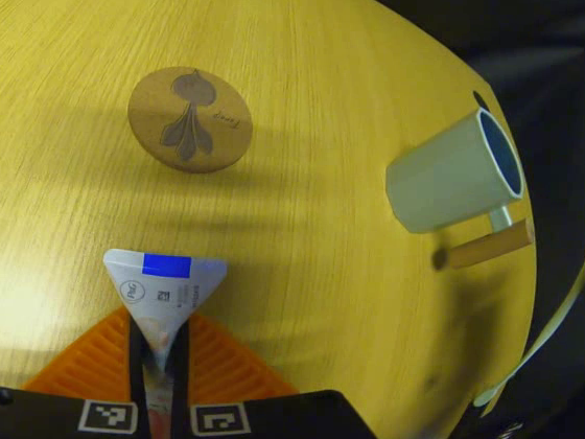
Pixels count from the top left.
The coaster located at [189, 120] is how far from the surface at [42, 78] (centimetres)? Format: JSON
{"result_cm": 11.1}
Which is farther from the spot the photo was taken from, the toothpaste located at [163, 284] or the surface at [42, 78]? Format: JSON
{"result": "surface at [42, 78]"}
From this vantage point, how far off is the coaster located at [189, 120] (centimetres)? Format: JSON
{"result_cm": 21.4}
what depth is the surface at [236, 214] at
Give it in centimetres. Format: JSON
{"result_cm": 21.6}
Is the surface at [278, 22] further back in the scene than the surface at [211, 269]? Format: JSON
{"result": true}
